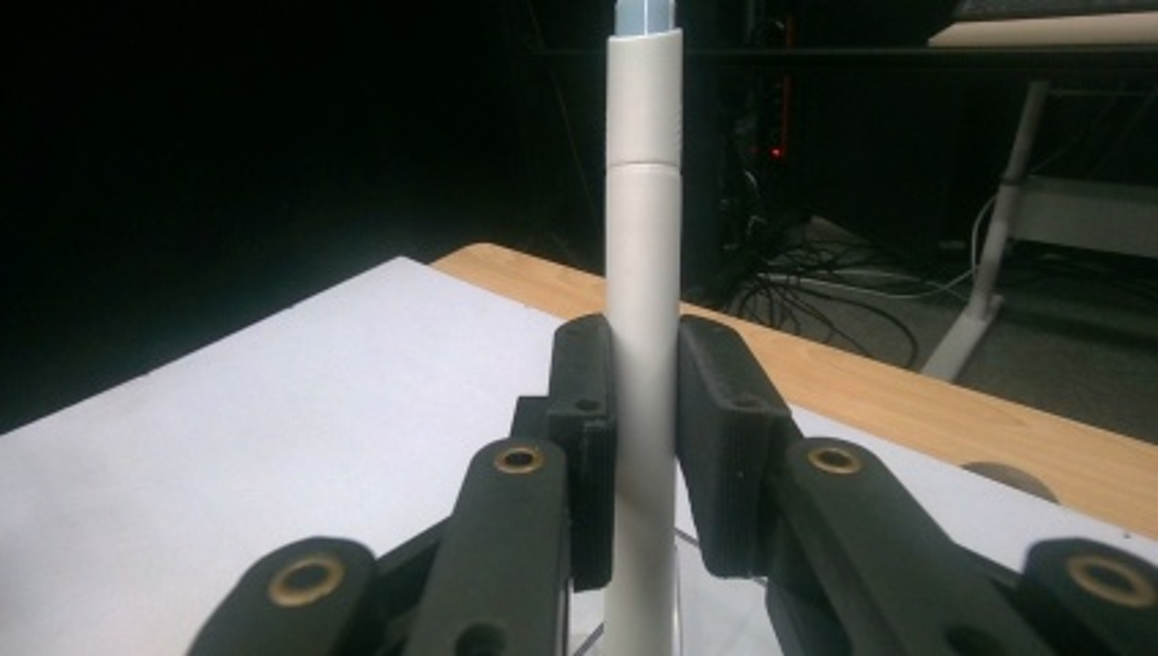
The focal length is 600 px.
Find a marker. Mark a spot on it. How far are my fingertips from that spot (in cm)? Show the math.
Where the fingertips would meet: at (626, 362), depth: about 11.2 cm
Marker: at (645, 206), depth: about 9.5 cm
Ahead = object depth - fingertip depth = 9.5 - 11.2 = -1.7 cm
Right of the fingertips: about 0.2 cm
Down from the fingertips: about -2.6 cm
Distance = sqrt(ahead^2 + right^2 + down^2) = sqrt((-1.7)^2 + 0.2^2 + (-2.6)^2) = 3.1 cm
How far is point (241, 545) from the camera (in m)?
0.32
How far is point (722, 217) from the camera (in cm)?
182.0
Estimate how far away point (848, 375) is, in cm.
40.8
